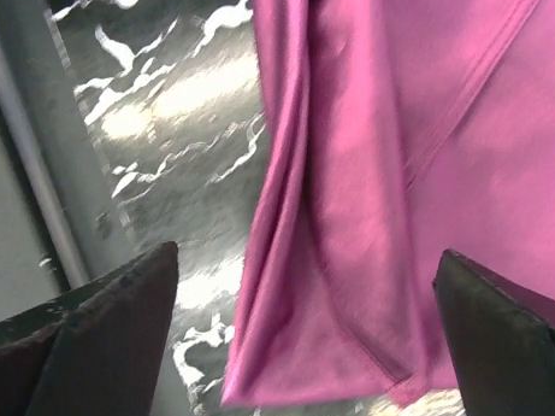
How far ahead of the fingertips, along the gripper's axis, is the cloth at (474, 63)?
=> 7.9 cm
The cloth sideways from the fingers: how far?
=> right by 6.8 cm
